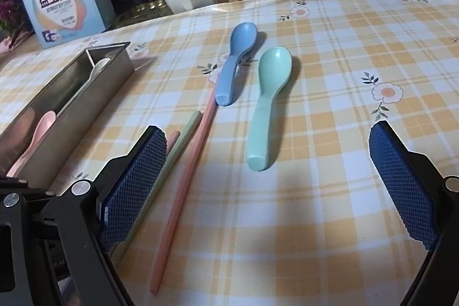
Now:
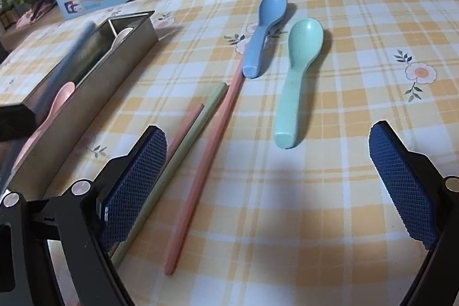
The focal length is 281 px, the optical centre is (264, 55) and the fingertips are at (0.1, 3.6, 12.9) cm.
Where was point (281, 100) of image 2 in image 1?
[252, 125]
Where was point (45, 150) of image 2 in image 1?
[31, 175]
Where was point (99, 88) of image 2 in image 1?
[80, 116]
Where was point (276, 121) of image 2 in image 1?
[248, 145]
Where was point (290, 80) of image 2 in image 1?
[261, 107]
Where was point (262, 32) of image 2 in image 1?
[233, 61]
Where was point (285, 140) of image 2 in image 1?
[257, 163]
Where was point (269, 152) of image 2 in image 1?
[243, 174]
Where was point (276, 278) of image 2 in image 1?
[257, 290]
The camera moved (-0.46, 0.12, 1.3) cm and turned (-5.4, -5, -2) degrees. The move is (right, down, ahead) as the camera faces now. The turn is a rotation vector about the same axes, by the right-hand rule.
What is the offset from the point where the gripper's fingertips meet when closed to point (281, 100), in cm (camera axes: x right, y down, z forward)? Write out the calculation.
In image 1: (252, 125)
Lens distortion: small
With the camera's turn undone = (252, 125) rotated by (5.4, 5, 2) degrees = (275, 97)
Parallax in x = 275 − 281 = -6 px, too small to triangulate
Estimated depth ≈ 20.7 cm
Right of the camera = (x − centre x) × depth ÷ focal length = (281 − 264) × 20.7 ÷ 281 = 1.3 cm
Down from the camera = (y − centre y) × depth ÷ focal length = (100 − 55) × 20.7 ÷ 281 = 3.3 cm
From the fingertips = (right, down, depth) − fingertips = (1.3, 3.3, 20.7) − (0.1, 3.6, 12.9) = (1.2, -0.3, 7.8) cm
If I closed now, would that point be between the fingertips? no
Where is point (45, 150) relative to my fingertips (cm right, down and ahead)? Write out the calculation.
In image 1: (31, 175)
Lens distortion: too large to triangulate
Estimated depth ≈ 18.0 cm
Right of the camera ≈ -19.3 cm
Down from the camera ≈ 8.4 cm
From the fingertips = (right, down, depth) − fingertips = (-19.3, 8.4, 18.0) − (0.1, 3.6, 12.9) = (-19.4, 4.8, 5.1) cm
If I closed now, would that point be between the fingertips? no
